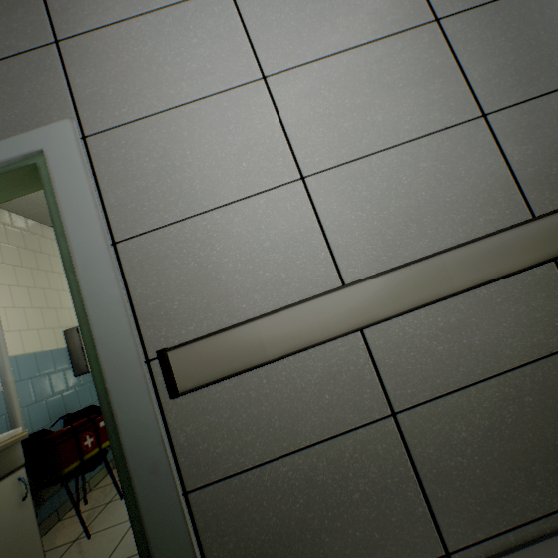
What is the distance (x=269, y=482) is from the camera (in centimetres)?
119

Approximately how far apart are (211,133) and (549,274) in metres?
1.47

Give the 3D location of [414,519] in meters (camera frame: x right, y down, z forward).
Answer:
(0.48, 0.85, 1.18)

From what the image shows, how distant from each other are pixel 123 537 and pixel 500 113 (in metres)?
3.43

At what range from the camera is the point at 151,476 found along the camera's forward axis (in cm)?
116

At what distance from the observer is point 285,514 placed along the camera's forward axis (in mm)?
1182

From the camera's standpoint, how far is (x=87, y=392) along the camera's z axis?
4023 mm

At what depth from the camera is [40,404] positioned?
3.26m

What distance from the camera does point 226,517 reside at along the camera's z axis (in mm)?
1179

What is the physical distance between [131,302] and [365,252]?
0.95 m

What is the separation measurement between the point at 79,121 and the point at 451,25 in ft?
5.52

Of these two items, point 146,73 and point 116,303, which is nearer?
point 116,303

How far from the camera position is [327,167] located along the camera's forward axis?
131 cm

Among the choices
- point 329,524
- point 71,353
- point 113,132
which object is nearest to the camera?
point 329,524

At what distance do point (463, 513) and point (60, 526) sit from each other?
342 cm

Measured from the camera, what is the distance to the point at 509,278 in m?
1.27

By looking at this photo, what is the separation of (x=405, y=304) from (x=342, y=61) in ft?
3.53

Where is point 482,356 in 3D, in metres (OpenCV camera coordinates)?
(0.77, 0.29, 1.24)

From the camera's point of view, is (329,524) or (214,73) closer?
(329,524)

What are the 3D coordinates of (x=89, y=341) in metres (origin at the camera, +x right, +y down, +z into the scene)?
(-0.73, 0.24, 1.23)

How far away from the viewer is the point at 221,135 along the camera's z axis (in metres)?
1.32

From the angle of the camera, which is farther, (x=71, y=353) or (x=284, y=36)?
(x=71, y=353)

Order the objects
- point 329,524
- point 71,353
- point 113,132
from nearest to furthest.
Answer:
1. point 329,524
2. point 113,132
3. point 71,353
